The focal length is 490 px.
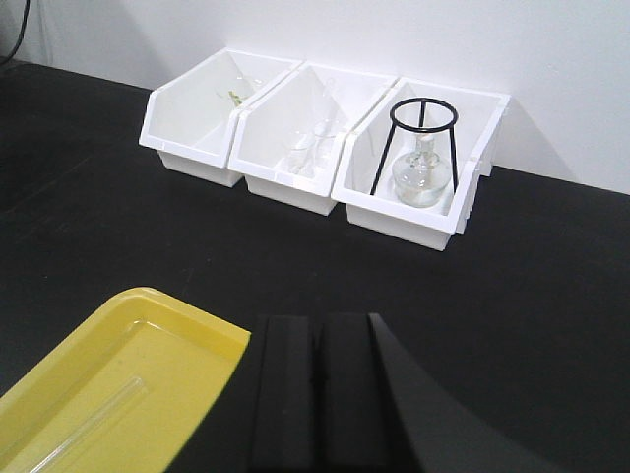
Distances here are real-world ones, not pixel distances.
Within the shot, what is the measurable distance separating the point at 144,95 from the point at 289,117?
15.74 inches

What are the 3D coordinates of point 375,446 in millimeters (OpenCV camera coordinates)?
(10, 36, 78)

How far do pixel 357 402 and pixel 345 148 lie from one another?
536mm

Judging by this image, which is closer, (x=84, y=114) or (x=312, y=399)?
(x=312, y=399)

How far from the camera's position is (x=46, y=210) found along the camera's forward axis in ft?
2.35

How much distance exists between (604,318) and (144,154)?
0.70 meters

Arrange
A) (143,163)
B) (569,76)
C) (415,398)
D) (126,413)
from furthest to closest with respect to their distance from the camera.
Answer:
(143,163), (569,76), (126,413), (415,398)

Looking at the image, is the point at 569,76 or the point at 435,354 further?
the point at 569,76

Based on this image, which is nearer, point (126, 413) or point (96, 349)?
point (126, 413)

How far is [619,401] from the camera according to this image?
452 millimetres

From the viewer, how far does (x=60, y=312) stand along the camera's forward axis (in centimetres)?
56.6

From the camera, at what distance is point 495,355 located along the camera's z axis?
495mm

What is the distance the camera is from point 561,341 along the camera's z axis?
0.50 metres

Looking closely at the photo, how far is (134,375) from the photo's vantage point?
49.7 centimetres

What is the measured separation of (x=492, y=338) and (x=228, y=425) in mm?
485

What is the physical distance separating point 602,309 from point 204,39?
73.7cm

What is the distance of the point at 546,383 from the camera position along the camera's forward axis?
1.538ft

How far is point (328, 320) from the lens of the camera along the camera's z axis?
10.9cm

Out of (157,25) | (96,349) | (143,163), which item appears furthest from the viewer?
(157,25)

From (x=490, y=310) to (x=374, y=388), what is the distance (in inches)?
19.20

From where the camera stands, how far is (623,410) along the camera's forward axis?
445 mm

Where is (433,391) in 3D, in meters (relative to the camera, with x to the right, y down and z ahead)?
(0.021, 0.029, 0.084)

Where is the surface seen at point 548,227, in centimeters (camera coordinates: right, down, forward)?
(30.4, 0.9, 63.5)
